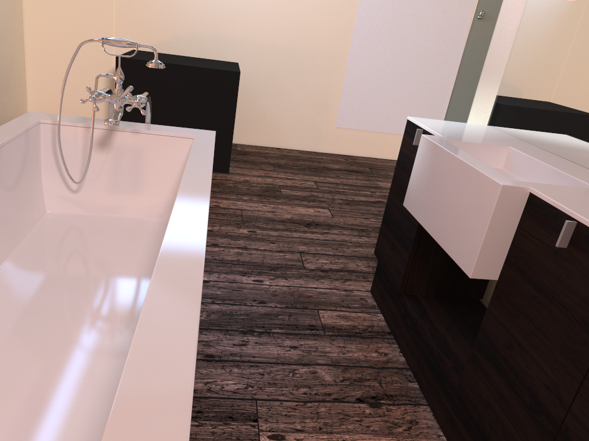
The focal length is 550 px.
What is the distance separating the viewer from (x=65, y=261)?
6.23ft

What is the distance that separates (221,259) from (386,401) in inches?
47.4

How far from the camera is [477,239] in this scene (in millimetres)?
1463

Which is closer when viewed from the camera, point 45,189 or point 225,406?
point 225,406

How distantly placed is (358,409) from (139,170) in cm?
133

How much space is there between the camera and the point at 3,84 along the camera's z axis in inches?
174

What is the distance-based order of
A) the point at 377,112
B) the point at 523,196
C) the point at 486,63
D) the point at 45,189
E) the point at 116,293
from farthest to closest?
the point at 377,112 > the point at 486,63 > the point at 45,189 > the point at 116,293 > the point at 523,196

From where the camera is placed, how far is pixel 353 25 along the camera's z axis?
5070mm

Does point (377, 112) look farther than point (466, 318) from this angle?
Yes

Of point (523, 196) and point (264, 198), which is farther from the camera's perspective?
point (264, 198)

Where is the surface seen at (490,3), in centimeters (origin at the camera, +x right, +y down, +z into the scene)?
(170, -188, 485)

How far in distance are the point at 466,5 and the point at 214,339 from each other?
4295 mm

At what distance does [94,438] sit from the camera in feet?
3.83

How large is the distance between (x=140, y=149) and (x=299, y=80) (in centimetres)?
310

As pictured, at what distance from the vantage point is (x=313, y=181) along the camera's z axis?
442 centimetres

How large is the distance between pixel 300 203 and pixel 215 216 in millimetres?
701

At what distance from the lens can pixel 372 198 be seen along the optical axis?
4.19 m

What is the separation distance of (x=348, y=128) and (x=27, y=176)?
3707mm

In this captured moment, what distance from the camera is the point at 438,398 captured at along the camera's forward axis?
1.84m

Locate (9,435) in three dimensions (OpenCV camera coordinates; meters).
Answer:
(-0.60, 0.45, 1.14)

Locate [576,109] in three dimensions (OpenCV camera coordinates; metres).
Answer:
(0.92, -0.36, 1.83)

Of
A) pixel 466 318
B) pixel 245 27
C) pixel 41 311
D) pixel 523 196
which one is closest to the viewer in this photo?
pixel 523 196

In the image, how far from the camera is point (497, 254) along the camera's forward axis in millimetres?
1460
